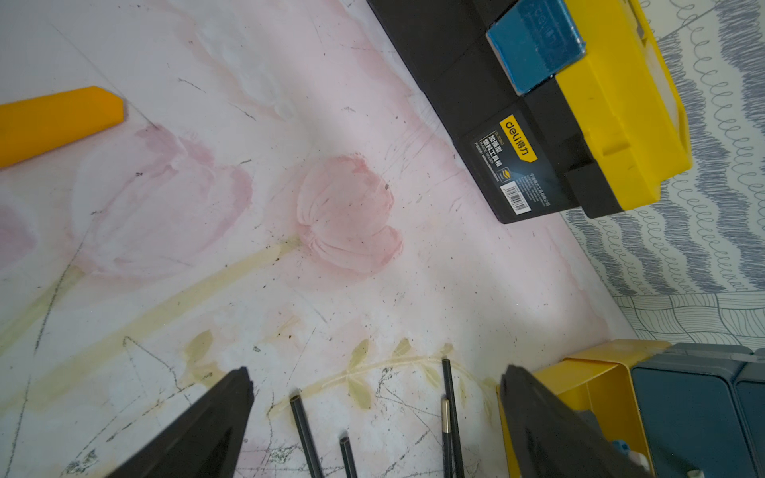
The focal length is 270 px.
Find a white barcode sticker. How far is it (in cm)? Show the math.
Location: (514, 194)
Opposite edges: (507, 183), (523, 212)
Span in pixels = sqrt((523 - 507)**2 + (212 - 183)**2) = 33 px
True span ~ 4.1 cm
Depth = focal length * true span / span in pixels = 270 * 4.1 / 33 = 33.5 cm
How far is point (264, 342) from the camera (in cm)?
18.7
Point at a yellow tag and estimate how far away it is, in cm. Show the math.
Location: (516, 136)
Opposite edges: (506, 118), (530, 161)
Span in pixels = sqrt((530 - 506)**2 + (161 - 118)**2) = 49 px
True span ~ 5.3 cm
Depth = focal length * true span / span in pixels = 270 * 5.3 / 49 = 29.2 cm
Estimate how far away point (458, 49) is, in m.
0.289
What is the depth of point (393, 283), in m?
0.258
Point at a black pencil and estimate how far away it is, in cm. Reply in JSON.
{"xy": [444, 362], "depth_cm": 26.8}
